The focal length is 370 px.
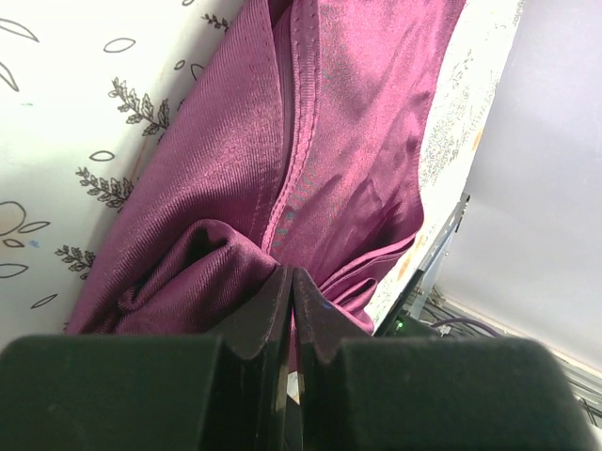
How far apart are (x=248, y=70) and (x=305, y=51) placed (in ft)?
0.09

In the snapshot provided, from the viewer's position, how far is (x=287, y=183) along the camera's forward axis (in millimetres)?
141

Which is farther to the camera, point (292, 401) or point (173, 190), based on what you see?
point (292, 401)

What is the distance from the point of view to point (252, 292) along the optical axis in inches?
4.59

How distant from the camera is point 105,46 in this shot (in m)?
0.07

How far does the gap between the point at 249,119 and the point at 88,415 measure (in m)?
0.09

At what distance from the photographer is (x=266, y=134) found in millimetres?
117

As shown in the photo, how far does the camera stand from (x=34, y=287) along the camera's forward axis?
3.07 inches

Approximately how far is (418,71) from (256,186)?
145 mm

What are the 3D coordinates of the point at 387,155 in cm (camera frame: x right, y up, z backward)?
(5.7, 4.5, -22.5)

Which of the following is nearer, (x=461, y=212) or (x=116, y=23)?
(x=116, y=23)

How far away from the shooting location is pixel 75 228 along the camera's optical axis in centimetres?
8.0

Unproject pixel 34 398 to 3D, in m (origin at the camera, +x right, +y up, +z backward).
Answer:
(-0.021, -0.014, -0.030)

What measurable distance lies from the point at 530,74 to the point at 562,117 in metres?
0.07

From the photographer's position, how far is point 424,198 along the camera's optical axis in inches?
14.40

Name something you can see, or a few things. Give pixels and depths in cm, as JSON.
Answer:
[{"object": "napkin", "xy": [356, 113], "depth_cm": 16.9}]

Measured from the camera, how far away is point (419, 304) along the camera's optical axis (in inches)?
27.71

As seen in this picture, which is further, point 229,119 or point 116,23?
point 229,119
